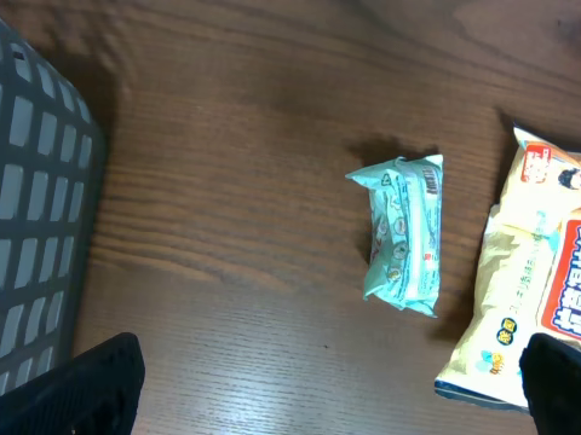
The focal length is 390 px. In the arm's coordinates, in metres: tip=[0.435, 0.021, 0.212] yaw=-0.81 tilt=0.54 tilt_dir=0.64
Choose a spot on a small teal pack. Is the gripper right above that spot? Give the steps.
Small teal pack: pixel (402, 181)
Spot straight below the gripper: (305, 282)
Gap right in the picture ≈ 0.067 m
Gap up in the picture ≈ 0.076 m
Picture right, in the arm's axes = (cos(yaw), sin(yaw)) = (cos(-0.81), sin(-0.81)) = (0.689, -0.724)
Picture up, in the arm's axes = (-sin(yaw), cos(yaw)) = (0.724, 0.689)
Move = gap right × picture right + gap up × picture up = 0.067 × (0.689, -0.724) + 0.076 × (0.724, 0.689) = (0.101, 0.004) m
Goal = tip + move = (0.435, 0.021) + (0.101, 0.004) = (0.536, 0.025) m
Length of the move = √(0.101² + 0.004²) = 0.101 m
Lined up (within 0.02 m)? 0.101 ≥ 0.02, so no
